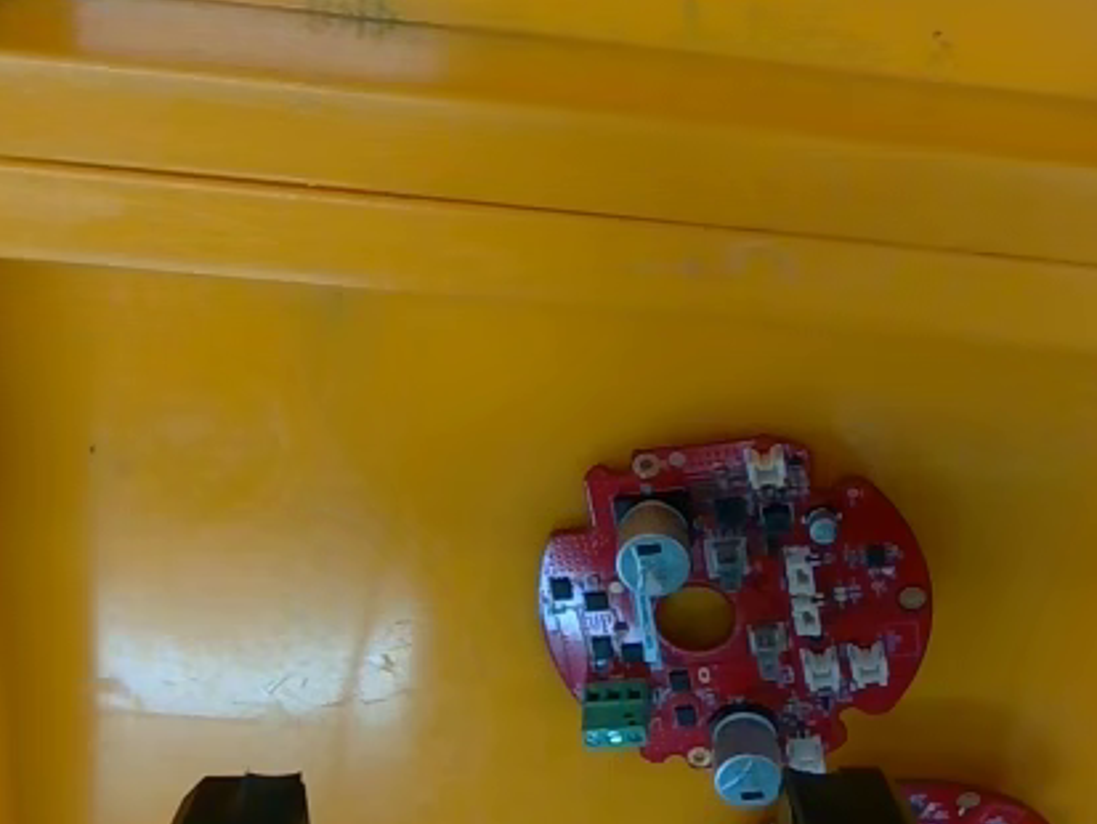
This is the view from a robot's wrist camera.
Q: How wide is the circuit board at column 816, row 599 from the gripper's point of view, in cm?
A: Probably around 9.1 centimetres.
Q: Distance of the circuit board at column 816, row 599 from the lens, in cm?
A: That's 24.1 centimetres.
